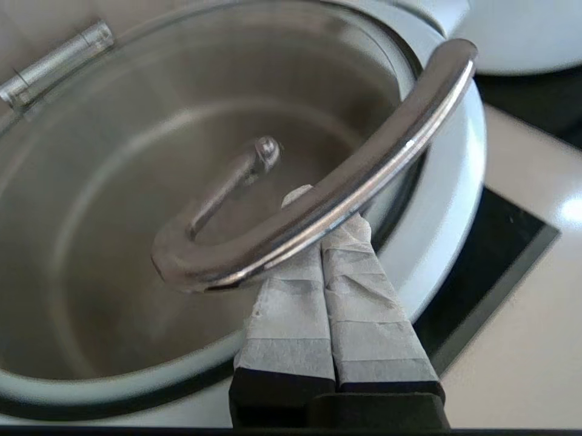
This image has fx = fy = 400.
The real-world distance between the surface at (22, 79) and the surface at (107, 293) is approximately 191 millimeters.
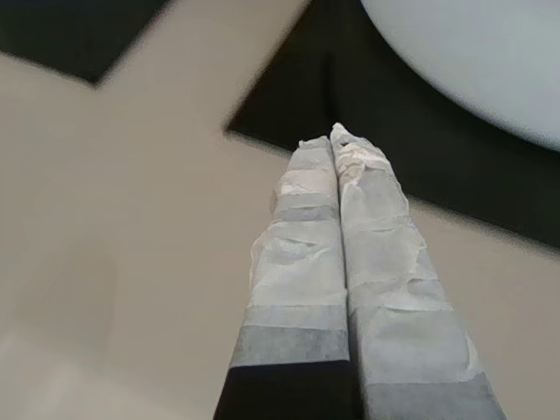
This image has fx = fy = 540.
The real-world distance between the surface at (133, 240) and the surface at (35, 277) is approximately 48 millimeters.
